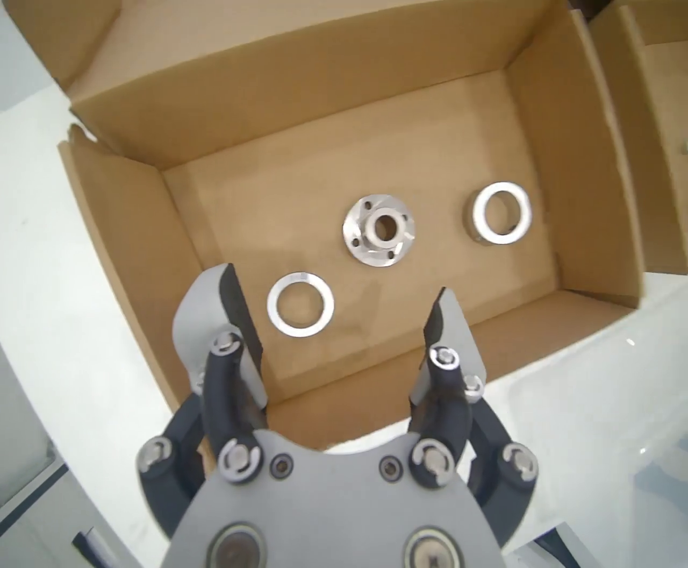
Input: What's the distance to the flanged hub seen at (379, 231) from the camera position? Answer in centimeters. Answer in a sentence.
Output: The z-distance from the camera to the flanged hub seen at (379, 231) is 20.2 cm.
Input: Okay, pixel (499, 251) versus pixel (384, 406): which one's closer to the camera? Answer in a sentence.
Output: When pixel (499, 251) and pixel (384, 406) are compared by distance to the camera, the closer is pixel (384, 406).
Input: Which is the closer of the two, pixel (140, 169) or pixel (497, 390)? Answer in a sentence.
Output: Of pixel (140, 169) and pixel (497, 390), the shallower in depth is pixel (140, 169).
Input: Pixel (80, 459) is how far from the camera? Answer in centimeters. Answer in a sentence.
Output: The distance from the camera to pixel (80, 459) is 20.1 cm.
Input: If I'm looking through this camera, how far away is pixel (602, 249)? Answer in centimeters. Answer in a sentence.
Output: The camera is separated from pixel (602, 249) by 18.4 cm.
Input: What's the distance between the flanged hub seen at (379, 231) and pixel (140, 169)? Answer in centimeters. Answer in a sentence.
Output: The actual distance between the flanged hub seen at (379, 231) and pixel (140, 169) is close to 17.2 cm.
